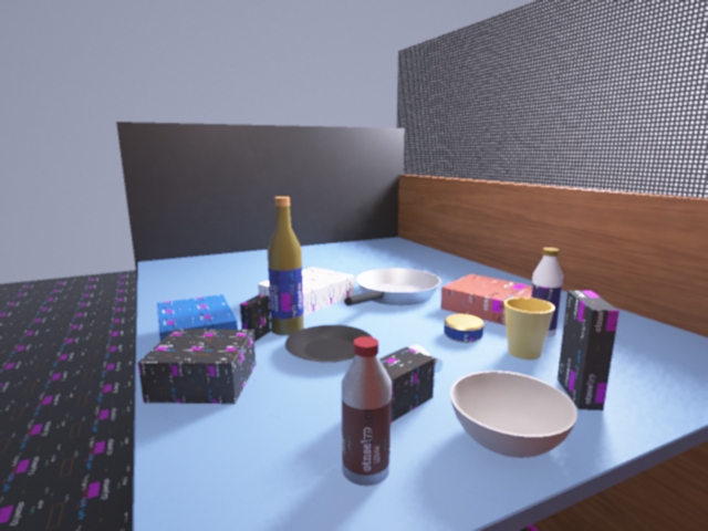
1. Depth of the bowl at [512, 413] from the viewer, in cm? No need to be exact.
about 66 cm
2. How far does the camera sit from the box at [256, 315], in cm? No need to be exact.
about 94 cm
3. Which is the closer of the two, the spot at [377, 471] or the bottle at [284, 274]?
the spot at [377, 471]
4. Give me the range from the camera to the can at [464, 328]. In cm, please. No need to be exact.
about 93 cm
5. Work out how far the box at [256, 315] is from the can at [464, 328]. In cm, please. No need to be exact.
about 44 cm
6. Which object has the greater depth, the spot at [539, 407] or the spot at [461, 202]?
the spot at [461, 202]
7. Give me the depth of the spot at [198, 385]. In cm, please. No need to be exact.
about 70 cm
